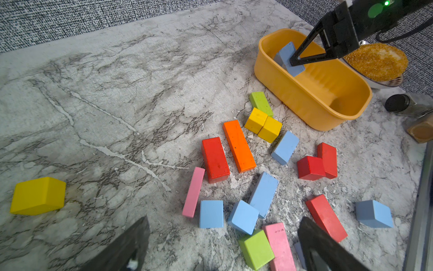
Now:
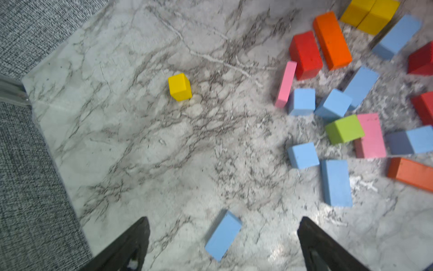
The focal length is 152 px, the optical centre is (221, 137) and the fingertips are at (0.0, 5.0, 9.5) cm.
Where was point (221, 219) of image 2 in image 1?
out of view
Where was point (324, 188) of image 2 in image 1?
out of view
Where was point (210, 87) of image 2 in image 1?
[98, 191]
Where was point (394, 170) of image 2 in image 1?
out of view
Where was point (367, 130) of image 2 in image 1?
[276, 245]
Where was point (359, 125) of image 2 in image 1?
[268, 244]
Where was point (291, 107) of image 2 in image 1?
[199, 222]
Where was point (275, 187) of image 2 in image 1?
out of view
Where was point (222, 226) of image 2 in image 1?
out of view
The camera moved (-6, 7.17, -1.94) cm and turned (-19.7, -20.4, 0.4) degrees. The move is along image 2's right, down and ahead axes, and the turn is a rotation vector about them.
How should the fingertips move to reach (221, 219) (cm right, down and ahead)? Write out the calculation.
Match in image 1: out of view, so can't triangulate
Depth ≈ 23.8 cm
Right of the camera ≈ 0.0 cm
Down from the camera ≈ 12.0 cm
Offset = (right, down, depth) - fingertips = (0.0, 12.0, 23.8) - (0.0, 5.0, 9.5) = (0.0, 7.0, 14.3) cm
Is that point where the fingertips would close? no
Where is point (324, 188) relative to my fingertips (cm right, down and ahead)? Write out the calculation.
Match in image 1: out of view, so can't triangulate
Depth ≈ 22.0 cm
Right of the camera ≈ 15.0 cm
Down from the camera ≈ 6.8 cm
Offset = (right, down, depth) - fingertips = (15.0, 6.8, 22.0) - (0.0, 5.0, 9.5) = (15.0, 1.8, 12.5) cm
Is that point where the fingertips would close? no
